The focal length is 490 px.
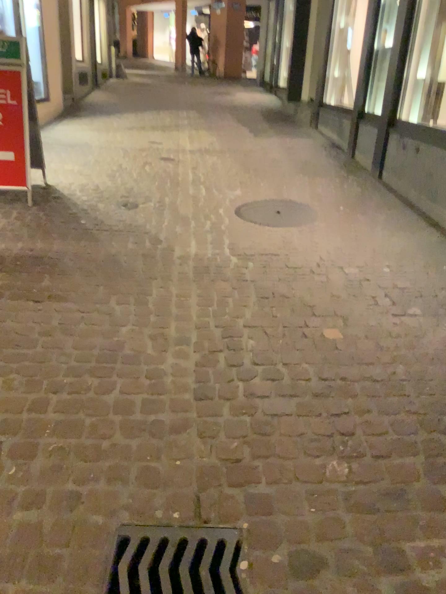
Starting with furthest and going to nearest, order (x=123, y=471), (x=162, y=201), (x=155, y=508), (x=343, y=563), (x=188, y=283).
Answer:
(x=162, y=201)
(x=188, y=283)
(x=123, y=471)
(x=155, y=508)
(x=343, y=563)

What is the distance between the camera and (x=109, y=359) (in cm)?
215

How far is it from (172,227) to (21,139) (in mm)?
1339

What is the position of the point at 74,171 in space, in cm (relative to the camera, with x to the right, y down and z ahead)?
(-143, -115, 478)

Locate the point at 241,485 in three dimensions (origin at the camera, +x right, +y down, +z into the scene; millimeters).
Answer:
(63, 632, 1599)

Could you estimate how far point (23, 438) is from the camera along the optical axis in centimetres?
170

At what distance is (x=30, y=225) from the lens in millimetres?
3521

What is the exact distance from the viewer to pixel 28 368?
204 cm

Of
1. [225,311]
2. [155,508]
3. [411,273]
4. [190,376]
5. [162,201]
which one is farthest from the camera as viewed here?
[162,201]

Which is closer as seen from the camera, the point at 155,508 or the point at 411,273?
the point at 155,508

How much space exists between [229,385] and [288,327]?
54 cm

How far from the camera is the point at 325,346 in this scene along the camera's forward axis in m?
2.31

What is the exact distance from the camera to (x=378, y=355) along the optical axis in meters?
2.24

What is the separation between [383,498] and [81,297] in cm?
177

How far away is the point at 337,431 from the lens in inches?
70.8

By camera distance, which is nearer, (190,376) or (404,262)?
(190,376)

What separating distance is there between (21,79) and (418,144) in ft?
10.9

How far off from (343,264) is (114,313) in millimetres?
1513

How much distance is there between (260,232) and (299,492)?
237 cm

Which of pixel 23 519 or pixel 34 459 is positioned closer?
pixel 23 519

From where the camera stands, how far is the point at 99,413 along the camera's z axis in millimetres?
1851

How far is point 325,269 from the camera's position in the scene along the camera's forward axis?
3092 millimetres

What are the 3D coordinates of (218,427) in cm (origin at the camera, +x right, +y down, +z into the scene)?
(-1, 51, 183)
